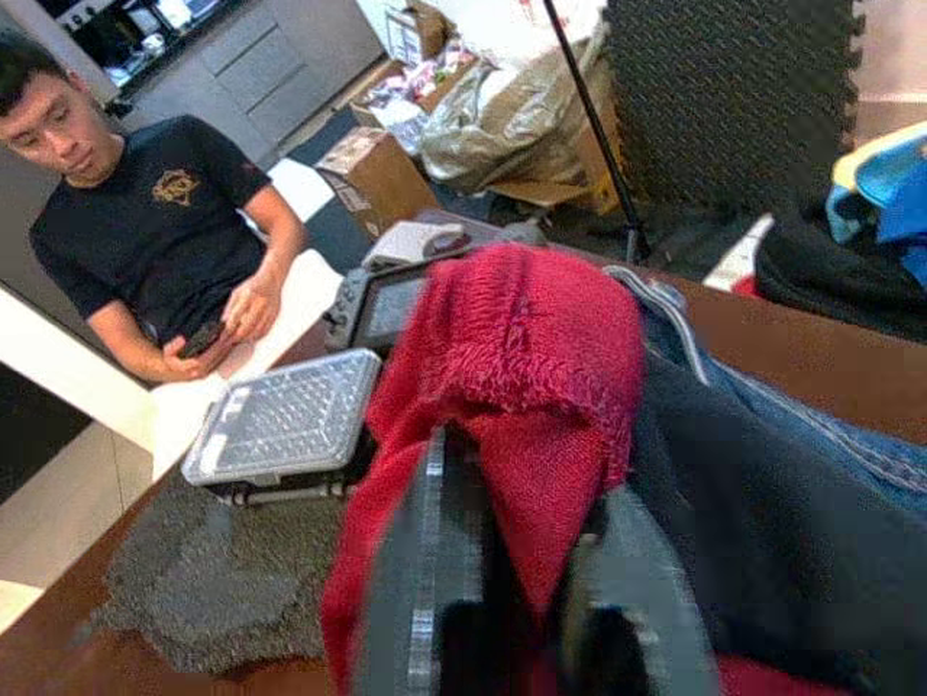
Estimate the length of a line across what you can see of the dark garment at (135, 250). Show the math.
Physical size ~ 42.9 cm
Endpoints: (72, 301), (250, 161)
Size in pixels = sqrt((250 - 72)**2 + (301 - 161)**2) = 226 px
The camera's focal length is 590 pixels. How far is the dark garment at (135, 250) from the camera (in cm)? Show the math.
Distance from the camera = focal length * physical size / size in pixels = 590 * 42.9 / 226 = 112.0 cm
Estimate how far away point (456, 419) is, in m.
0.084
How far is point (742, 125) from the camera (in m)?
1.185
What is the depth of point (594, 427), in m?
0.077
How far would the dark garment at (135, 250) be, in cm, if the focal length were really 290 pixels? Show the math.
Distance from the camera = focal length * physical size / size in pixels = 290 * 42.9 / 226 = 55.0 cm
